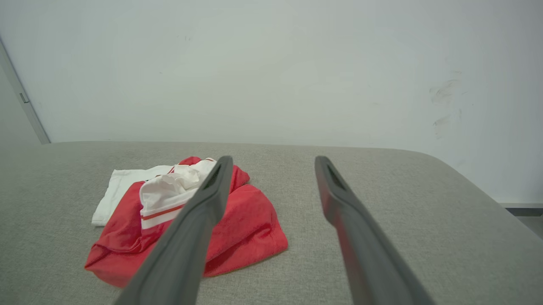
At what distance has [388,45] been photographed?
0.54 metres

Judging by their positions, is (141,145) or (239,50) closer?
(141,145)

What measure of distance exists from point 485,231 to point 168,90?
0.78m

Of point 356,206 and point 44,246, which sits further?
point 44,246

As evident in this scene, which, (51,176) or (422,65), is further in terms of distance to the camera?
(422,65)

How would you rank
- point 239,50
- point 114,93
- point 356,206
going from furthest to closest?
point 114,93, point 239,50, point 356,206

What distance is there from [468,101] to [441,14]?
26.0cm

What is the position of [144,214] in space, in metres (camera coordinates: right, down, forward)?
(-0.127, 0.065, 0.208)

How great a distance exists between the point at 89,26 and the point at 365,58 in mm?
805

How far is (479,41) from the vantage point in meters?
0.52

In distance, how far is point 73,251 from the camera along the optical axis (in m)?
0.24

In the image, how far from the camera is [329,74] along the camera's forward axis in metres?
0.59

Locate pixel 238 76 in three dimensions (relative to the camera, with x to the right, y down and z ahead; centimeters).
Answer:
(-9.5, -21.9, 61.0)

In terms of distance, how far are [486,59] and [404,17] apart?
0.863 ft

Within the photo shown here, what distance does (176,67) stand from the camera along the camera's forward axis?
0.62 metres

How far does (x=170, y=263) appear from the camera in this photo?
0.06m

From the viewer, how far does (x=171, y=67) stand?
2.026ft

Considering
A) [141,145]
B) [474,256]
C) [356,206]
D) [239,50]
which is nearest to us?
[356,206]

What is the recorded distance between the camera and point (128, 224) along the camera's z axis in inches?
7.93

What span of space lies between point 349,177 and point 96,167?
49.1 cm

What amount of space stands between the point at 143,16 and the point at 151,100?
23.7 centimetres

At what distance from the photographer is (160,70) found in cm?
62.4

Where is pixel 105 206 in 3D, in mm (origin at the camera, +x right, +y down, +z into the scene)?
(-238, 80, 293)
